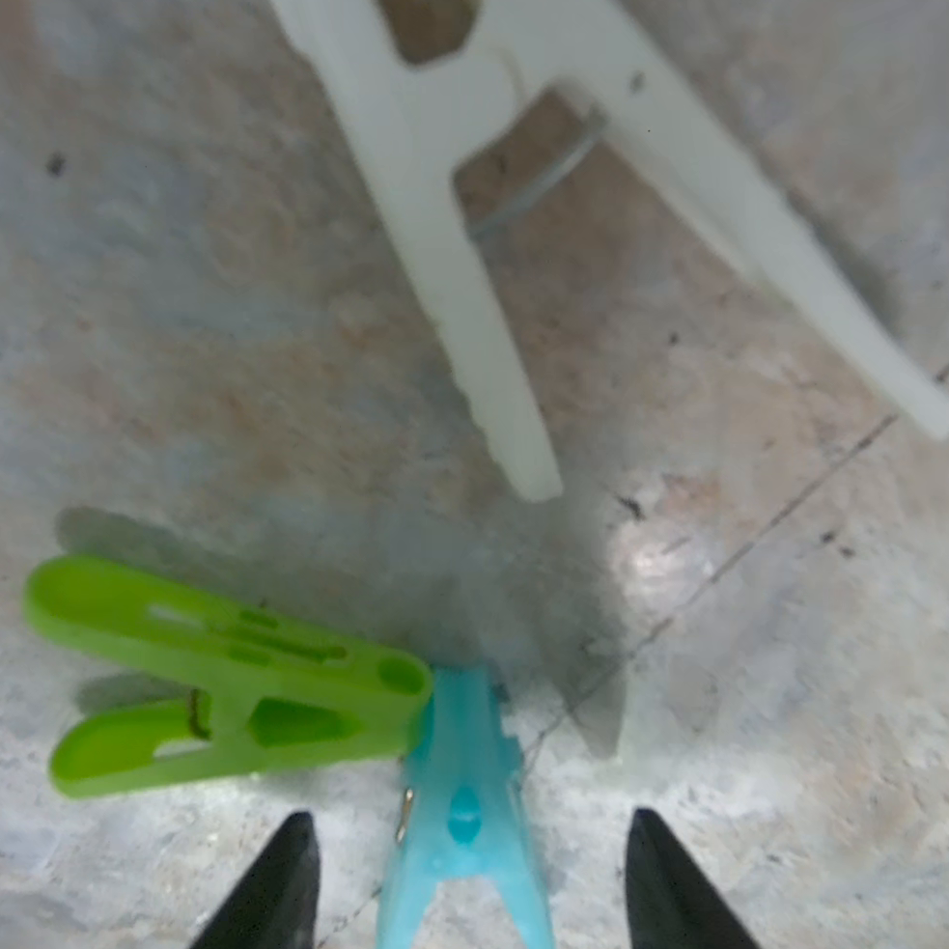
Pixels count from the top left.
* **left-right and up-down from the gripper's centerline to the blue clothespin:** 0.1 inches left / 0.4 inches up
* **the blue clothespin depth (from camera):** 3.4 inches
